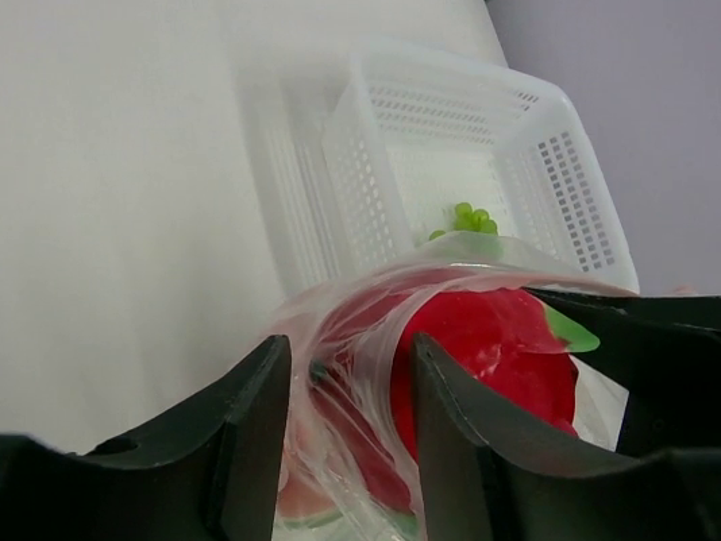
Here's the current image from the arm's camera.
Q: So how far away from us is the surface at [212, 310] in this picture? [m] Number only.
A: 0.38
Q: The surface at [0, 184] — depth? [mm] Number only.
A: 316
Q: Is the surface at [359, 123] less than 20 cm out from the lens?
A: No.
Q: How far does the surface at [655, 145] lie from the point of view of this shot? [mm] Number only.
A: 689
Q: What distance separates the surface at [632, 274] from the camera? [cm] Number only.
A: 58
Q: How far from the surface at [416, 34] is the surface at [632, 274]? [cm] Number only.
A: 38
